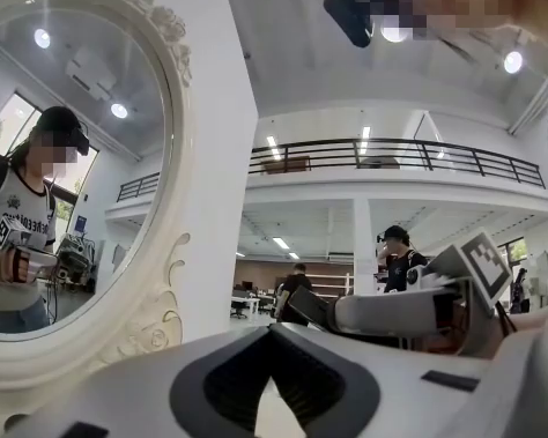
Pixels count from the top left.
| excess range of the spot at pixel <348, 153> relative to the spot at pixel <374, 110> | 0.65 meters |
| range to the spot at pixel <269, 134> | 3.48 meters |
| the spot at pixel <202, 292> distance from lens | 0.45 meters |
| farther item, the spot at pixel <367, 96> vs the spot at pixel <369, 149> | The spot at pixel <369, 149> |
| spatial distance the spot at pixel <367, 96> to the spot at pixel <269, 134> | 1.91 meters |
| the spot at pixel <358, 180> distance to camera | 3.07 meters |
